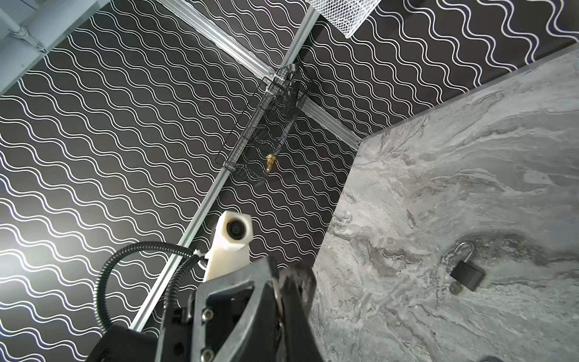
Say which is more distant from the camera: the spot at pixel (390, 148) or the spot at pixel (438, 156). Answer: The spot at pixel (390, 148)
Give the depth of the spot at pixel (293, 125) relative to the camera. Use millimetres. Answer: Approx. 775 millimeters
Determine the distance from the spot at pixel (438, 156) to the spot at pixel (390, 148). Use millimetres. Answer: Approx. 165 millimeters
